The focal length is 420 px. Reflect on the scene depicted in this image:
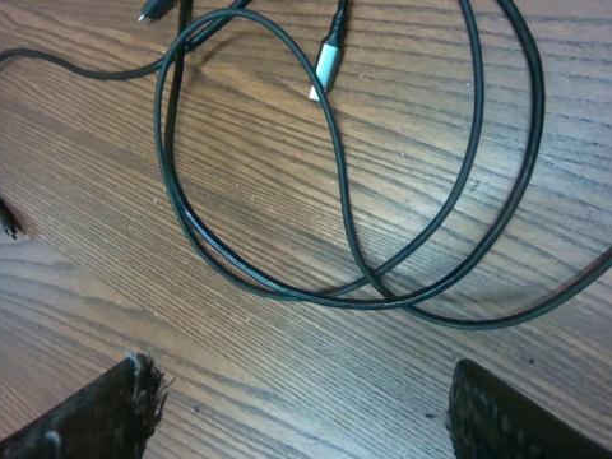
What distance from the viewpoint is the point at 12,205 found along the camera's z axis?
12.90 inches

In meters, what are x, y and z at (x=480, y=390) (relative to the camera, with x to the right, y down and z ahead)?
(0.033, 0.031, 0.079)

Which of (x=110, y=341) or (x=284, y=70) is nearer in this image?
(x=284, y=70)

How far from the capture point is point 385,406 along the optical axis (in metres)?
0.20

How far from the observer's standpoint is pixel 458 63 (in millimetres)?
191

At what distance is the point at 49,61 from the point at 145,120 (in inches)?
4.40

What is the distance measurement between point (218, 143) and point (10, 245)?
0.21 meters

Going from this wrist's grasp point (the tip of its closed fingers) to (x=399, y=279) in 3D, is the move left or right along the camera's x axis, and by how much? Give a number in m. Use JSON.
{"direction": "right", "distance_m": 0.045}

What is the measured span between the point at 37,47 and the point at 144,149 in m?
0.14

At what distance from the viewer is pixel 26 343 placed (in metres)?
0.32

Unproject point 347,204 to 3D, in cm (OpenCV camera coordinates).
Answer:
(2.1, -1.3, 21.2)

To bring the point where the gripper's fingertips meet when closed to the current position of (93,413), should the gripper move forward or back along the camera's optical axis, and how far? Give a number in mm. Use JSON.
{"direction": "back", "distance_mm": 27}

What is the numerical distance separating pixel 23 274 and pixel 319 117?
0.27 m

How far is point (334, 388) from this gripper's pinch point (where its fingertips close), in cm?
13.2

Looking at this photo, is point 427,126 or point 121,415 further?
point 427,126

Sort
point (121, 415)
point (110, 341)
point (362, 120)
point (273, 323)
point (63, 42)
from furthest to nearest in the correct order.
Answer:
point (63, 42) → point (110, 341) → point (273, 323) → point (362, 120) → point (121, 415)

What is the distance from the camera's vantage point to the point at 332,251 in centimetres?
21.7

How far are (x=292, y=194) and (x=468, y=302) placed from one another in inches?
4.11

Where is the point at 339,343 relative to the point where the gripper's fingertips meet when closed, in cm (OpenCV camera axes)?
(1.7, 2.5, 12.1)

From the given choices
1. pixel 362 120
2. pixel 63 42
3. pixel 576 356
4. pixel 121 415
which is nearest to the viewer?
pixel 121 415

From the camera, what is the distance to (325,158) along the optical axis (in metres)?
0.22

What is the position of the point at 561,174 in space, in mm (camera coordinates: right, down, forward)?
(109, -24, 174)

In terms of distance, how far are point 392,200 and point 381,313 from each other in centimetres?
5.6

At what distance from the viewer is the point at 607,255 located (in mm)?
167

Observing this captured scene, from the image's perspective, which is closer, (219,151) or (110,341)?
(219,151)

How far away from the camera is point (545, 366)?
177 mm

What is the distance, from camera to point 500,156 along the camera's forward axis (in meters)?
0.18
